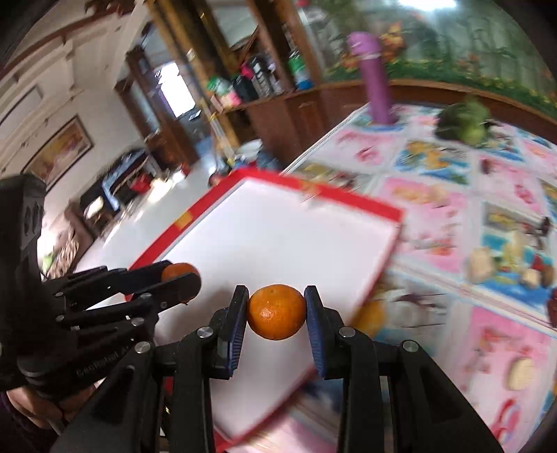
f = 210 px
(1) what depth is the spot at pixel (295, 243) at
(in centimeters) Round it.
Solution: 23 cm
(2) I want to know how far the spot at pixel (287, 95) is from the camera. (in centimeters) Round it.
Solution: 121 cm
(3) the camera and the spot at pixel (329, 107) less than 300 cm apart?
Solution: yes
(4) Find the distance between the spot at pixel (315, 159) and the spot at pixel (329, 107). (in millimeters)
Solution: 1171 mm
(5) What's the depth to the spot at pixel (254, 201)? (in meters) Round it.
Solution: 0.30 m
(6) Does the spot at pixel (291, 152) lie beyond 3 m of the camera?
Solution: no
